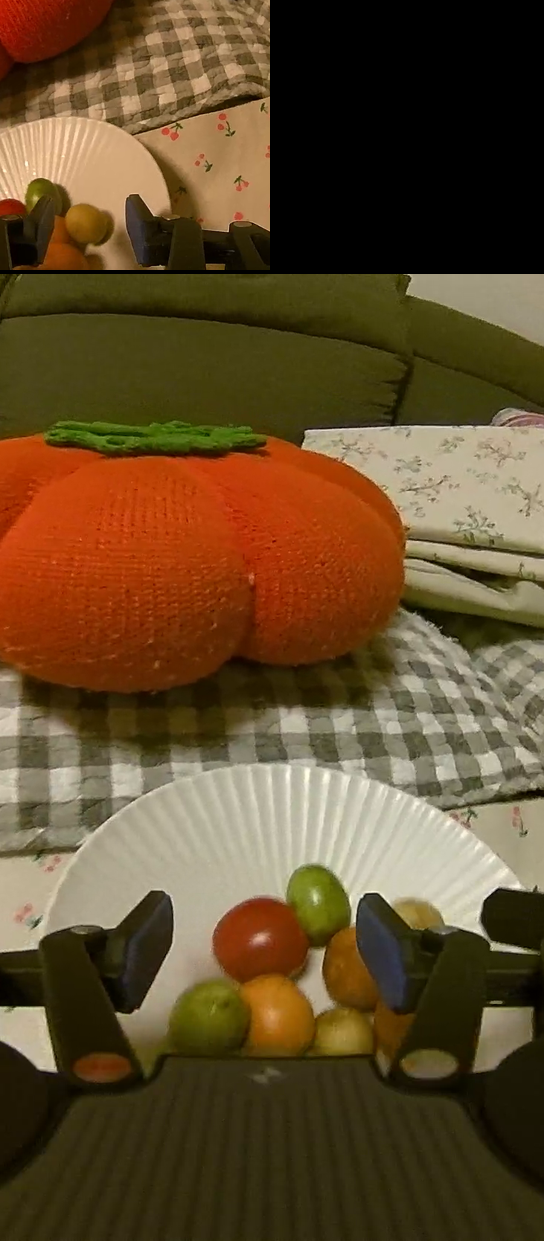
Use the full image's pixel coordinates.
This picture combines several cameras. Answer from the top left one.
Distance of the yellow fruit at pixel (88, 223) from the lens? 20.2 centimetres
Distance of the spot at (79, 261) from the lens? 17.5 centimetres
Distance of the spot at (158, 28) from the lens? 31.1 centimetres
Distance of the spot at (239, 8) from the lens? 34.3 centimetres
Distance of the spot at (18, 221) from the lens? 9.7 centimetres
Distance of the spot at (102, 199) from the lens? 22.8 centimetres
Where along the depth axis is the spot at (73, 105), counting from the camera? 28.5 centimetres
